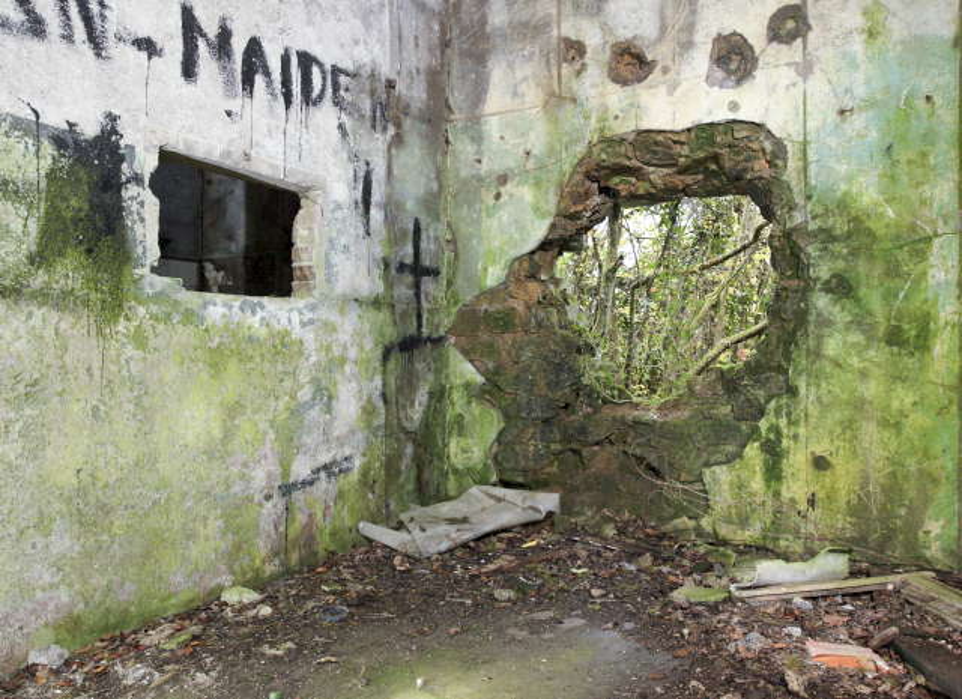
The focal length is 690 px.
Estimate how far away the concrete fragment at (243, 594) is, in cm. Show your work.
Endpoints: (219, 599), (263, 596)
True span ≈ 20.6 cm
Span in the image = √((263 - 219)² + (599 - 596)²) = 44 px
Depth = focal length · true span / span in the image = 690 · 20.6 / 44 = 323.0 cm
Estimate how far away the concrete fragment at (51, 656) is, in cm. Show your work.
Endpoints: (29, 652), (68, 658)
True span ≈ 14.8 cm
Span in the image = √((68 - 29)² + (658 - 652)²) = 39 px
Depth = focal length · true span / span in the image = 690 · 14.8 / 39 = 261.8 cm
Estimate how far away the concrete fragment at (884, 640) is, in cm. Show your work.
Endpoints: (869, 647), (899, 629)
True span ≈ 13.5 cm
Span in the image = √((899 - 869)² + (647 - 629)²) = 35 px
Depth = focal length · true span / span in the image = 690 · 13.5 / 35 = 266.1 cm
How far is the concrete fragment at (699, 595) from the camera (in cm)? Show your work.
Endpoints: (669, 596), (730, 593)
True span ≈ 28.1 cm
Span in the image = √((730 - 669)² + (596 - 593)²) = 61 px
Depth = focal length · true span / span in the image = 690 · 28.1 / 61 = 317.9 cm
